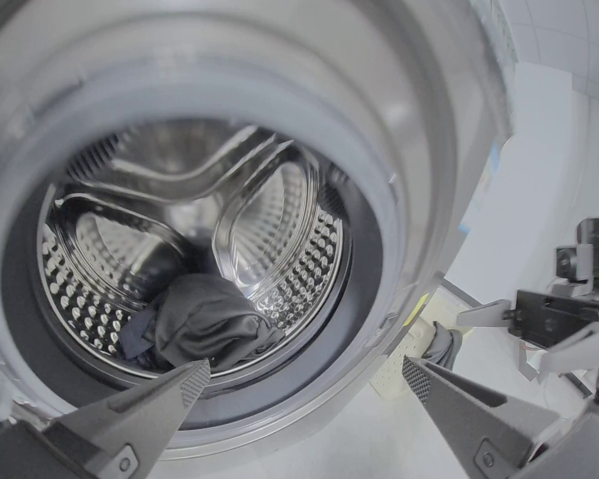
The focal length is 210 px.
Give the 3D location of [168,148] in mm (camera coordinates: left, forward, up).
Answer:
(202, 276, 144)

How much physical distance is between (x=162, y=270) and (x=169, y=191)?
0.515ft

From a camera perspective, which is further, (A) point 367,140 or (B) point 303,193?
(B) point 303,193

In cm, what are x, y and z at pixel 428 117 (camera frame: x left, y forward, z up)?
(-8.9, 11.8, 8.7)

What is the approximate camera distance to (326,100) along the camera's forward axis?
0.085 meters

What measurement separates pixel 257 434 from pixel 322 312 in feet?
0.691

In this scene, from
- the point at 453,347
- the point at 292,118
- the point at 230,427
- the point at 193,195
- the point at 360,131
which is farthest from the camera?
the point at 453,347

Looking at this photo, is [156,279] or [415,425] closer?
[156,279]

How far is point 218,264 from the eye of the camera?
400 millimetres

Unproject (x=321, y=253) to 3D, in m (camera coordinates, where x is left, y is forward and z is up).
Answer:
(-0.046, 0.440, -0.029)

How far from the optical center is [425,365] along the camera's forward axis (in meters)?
0.075

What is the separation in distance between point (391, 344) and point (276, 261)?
1.075ft

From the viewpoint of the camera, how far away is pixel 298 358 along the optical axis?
25.1 centimetres

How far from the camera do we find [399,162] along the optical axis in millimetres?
131

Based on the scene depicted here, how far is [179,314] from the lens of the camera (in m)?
0.266

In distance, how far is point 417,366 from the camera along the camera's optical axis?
0.077 metres

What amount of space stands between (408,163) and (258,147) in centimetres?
28.1

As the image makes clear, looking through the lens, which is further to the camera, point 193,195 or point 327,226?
point 327,226

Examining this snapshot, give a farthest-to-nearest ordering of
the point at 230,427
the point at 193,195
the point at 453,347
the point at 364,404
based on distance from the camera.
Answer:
the point at 364,404 > the point at 453,347 > the point at 193,195 > the point at 230,427

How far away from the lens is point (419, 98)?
0.355ft

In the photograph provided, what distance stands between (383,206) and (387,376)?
702 millimetres

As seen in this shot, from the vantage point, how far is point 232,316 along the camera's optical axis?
0.923 feet

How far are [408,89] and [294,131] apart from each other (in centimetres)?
8.5
